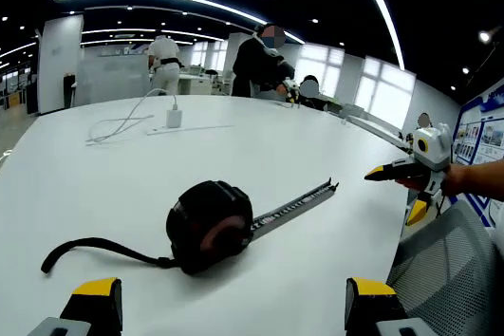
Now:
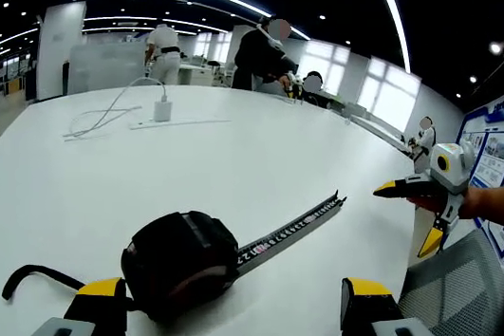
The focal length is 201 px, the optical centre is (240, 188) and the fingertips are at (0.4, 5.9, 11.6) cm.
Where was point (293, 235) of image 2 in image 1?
[294, 211]
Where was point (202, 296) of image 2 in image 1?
[225, 250]
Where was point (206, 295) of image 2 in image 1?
[228, 249]
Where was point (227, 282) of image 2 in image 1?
[244, 238]
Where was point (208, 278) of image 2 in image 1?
[231, 230]
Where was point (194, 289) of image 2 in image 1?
[220, 240]
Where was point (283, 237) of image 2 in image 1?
[285, 212]
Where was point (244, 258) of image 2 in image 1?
[255, 226]
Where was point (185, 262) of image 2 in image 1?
[219, 210]
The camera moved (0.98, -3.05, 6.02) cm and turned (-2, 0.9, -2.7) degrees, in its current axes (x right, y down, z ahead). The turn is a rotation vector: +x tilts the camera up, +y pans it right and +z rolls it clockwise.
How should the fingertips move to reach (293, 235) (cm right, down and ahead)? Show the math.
Match in image 1: (294, 211)
Lens distortion: small
Corrected for the turn = (294, 211) rotated by (2, -0.9, 2.7) degrees = (289, 206)
Shift in y = 206 - 235 = -29 px
Pixels from centre = 206 - 188 = 18 px
Depth = (focal length * move down - pixels from centre * move ahead) / shift = (201 * (-3.05) - 18 * 6.02) / (-29) = (-613.05 - 108.36) / (-29) = -721.41 / (-29) = 24.9 cm
Right of the camera: about 6.9 cm
Down from the camera: about 6.2 cm
From the fingertips = (right, down, depth) - fingertips = (6.9, 6.2, 24.9) - (0.4, 5.9, 11.6) = (6.5, 0.3, 13.3) cm
Between the fingers? no
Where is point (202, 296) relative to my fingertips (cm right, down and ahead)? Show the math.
Match in image 1: (225, 250)
Lens distortion: too large to triangulate
Depth: about 14.0 cm
Right of the camera: about -3.0 cm
Down from the camera: about 8.5 cm
From the fingertips = (right, down, depth) - fingertips = (-3.0, 8.5, 14.0) - (0.4, 5.9, 11.6) = (-3.4, 2.6, 2.4) cm
Between the fingers? no
